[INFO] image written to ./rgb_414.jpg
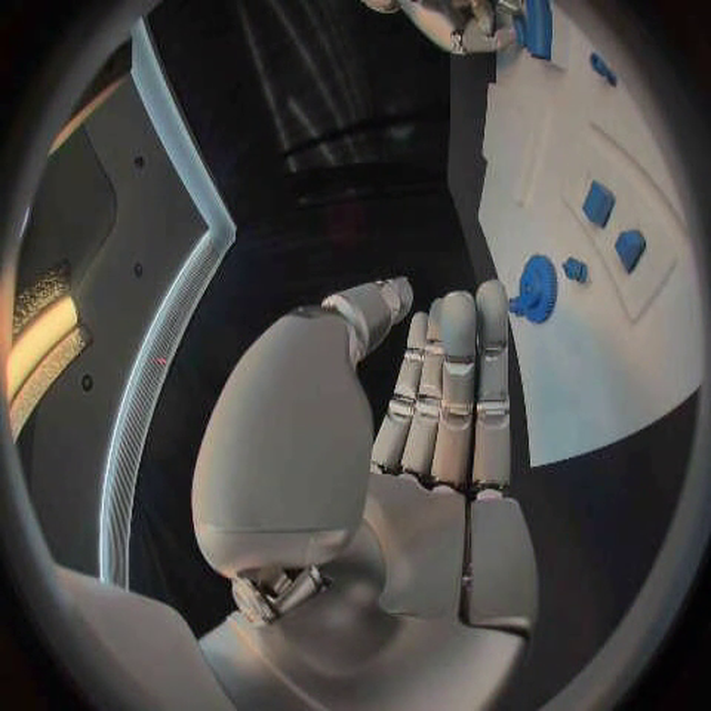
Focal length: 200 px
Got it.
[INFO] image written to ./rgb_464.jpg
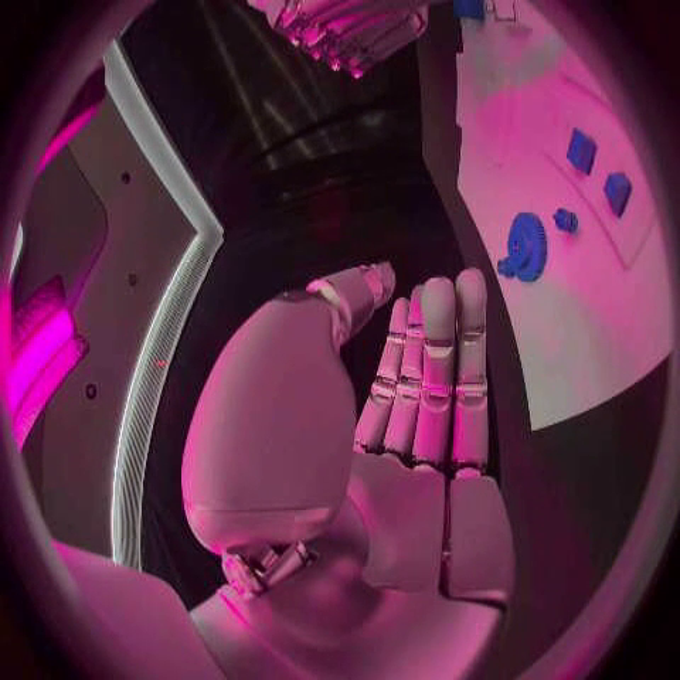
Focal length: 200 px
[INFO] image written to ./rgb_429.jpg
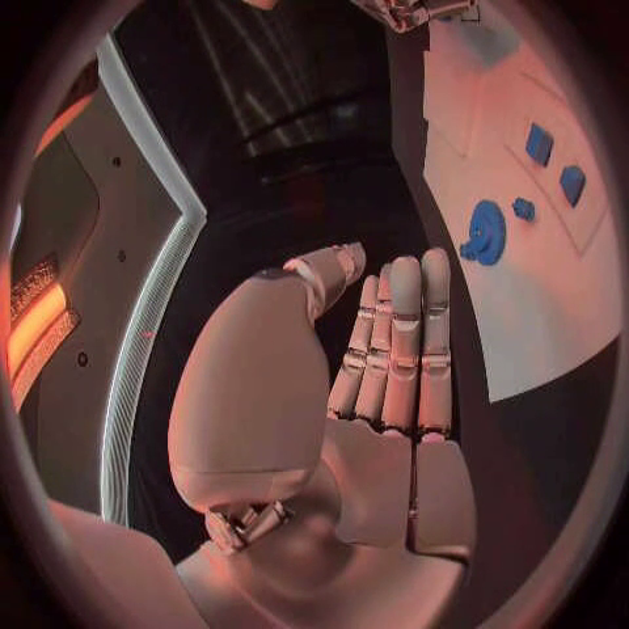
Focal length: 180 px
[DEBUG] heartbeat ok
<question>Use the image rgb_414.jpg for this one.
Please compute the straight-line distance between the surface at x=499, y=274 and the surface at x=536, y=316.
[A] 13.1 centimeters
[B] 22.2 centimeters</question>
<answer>[A]</answer>
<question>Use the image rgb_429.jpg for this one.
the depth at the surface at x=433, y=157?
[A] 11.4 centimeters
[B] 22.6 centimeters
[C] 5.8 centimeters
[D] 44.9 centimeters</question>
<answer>[B]</answer>
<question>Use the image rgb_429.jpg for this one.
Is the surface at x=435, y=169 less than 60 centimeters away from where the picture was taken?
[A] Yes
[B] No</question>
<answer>[A]</answer>
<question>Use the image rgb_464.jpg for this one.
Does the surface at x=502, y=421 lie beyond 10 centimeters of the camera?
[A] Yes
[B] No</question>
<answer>[A]</answer>
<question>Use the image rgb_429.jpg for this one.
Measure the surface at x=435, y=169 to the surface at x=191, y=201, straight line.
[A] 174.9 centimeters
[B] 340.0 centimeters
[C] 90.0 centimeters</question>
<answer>[A]</answer>
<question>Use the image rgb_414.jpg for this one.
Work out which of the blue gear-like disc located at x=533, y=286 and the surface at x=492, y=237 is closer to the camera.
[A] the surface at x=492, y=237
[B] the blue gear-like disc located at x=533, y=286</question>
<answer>[B]</answer>
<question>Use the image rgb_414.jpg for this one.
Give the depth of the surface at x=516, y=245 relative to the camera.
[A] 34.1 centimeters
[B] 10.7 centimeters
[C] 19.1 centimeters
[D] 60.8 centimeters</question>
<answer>[C]</answer>
